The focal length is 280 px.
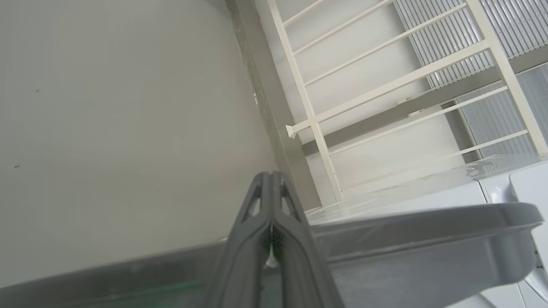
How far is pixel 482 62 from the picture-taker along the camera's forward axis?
3.643ft

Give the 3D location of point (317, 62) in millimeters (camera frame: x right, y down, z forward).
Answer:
(235, -488, 1462)

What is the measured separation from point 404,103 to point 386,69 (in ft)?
0.630

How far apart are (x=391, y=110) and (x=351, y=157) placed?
29.2cm

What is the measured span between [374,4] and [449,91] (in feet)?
1.817

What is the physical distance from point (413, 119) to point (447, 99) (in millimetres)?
156

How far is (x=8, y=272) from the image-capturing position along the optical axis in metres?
0.445

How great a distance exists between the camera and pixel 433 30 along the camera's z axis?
1.198 m

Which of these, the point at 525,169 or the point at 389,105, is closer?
the point at 525,169

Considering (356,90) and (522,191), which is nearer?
(522,191)

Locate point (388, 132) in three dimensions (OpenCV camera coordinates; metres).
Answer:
(0.542, -0.105, 1.296)

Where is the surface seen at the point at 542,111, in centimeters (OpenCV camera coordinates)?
(109.1, -17.2, 108.0)

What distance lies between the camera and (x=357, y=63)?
4.505ft

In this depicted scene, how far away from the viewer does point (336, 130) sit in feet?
4.633

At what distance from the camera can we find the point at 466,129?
1.164 metres

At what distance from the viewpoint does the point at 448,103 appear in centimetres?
119.2

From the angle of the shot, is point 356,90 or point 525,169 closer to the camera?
point 525,169

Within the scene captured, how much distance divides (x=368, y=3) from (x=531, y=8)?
2.188 ft

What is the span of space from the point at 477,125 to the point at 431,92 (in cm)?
23.1

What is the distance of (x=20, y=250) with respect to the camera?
0.467m

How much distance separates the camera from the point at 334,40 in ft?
4.666
